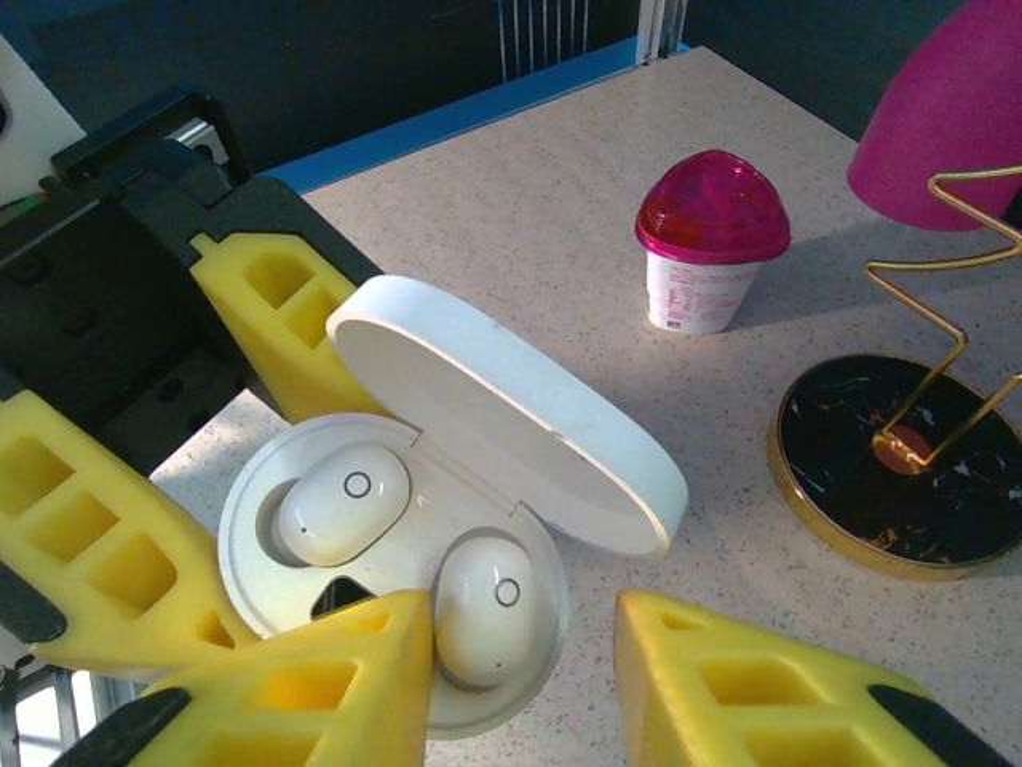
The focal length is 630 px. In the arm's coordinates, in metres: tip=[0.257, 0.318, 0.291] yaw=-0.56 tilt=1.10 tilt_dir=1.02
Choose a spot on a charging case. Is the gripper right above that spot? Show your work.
Charging case: at (505, 443)
Where the gripper would land: (522, 622)
Offset right in the image ≈ -0.002 m
Offset up in the image ≈ 0.022 m
Image right, in the arm's axes = (cos(yaw), sin(yaw)) = (cos(-0.56), sin(-0.56)) = (0.847, -0.531)
Image up, in the arm's axes = (-sin(yaw), cos(yaw)) = (0.531, 0.847)
Move = offset right × image right + offset up × image up = -0.002 × (0.847, -0.531) + 0.022 × (0.531, 0.847) = (0.010, 0.020) m
Target = tip + move = (0.257, 0.318) + (0.010, 0.020) = (0.267, 0.338) m
Length of the move = √(0.010² + 0.020²) = 0.022 m
Lined up (within 0.02 m)? 0.022 ≥ 0.02, so no
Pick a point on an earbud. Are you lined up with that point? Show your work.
Earbud: at (348, 499)
Where the gripper would land: (522, 622)
Offset right in the image ≈ -0.026 m
Offset up in the image ≈ 0.015 m
Image right, in the arm's axes = (cos(yaw), sin(yaw)) = (cos(-0.56), sin(-0.56)) = (0.847, -0.531)
Image up, in the arm's axes = (-sin(yaw), cos(yaw)) = (0.531, 0.847)
Move = offset right × image right + offset up × image up = -0.026 × (0.847, -0.531) + 0.015 × (0.531, 0.847) = (-0.014, 0.027) m
Target = tip + move = (0.257, 0.318) + (-0.014, 0.027) = (0.243, 0.345) m
Length of the move = √((-0.014)² + 0.027²) = 0.030 m
Lined up (within 0.02 m)? 0.030 ≥ 0.02, so no
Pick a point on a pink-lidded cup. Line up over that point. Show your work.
Pink-lidded cup: at (711, 222)
Where the gripper would land: (522, 622)
Offset right in the image ≈ 0.119 m
Offset up in the image ≈ 0.298 m
Image right, in the arm's axes = (cos(yaw), sin(yaw)) = (cos(-0.56), sin(-0.56)) = (0.847, -0.531)
Image up, in the arm's axes = (-sin(yaw), cos(yaw)) = (0.531, 0.847)
Move = offset right × image right + offset up × image up = 0.119 × (0.847, -0.531) + 0.298 × (0.531, 0.847) = (0.259, 0.189) m
Target = tip + move = (0.257, 0.318) + (0.259, 0.189) = (0.516, 0.507) m
Length of the move = √(0.259² + 0.189²) = 0.321 m
Lined up before the move (within 0.02 m)? 0.321 ≥ 0.02, so no
